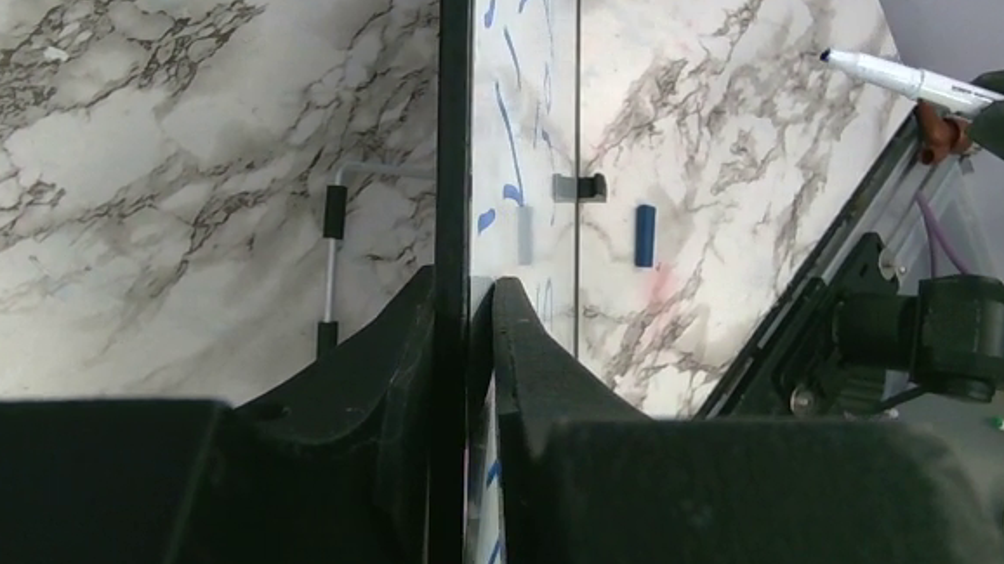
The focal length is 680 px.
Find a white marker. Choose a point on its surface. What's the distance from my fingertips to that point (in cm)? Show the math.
Where the fingertips would meet: pixel (463, 293), depth ~ 14.9 cm
White marker: pixel (923, 85), depth ~ 21.0 cm
Ahead = object depth - fingertip depth = 21.0 - 14.9 = 6.1 cm
Right of the fingertips ~ 14.0 cm
Down from the fingertips ~ -5.7 cm
Distance = sqrt(ahead**2 + right**2 + down**2) = sqrt(6.1**2 + 14.0**2 + (-5.7)**2) = 16.3 cm
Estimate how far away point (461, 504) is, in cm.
10.4
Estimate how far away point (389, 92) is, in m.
0.364
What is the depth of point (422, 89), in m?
0.376
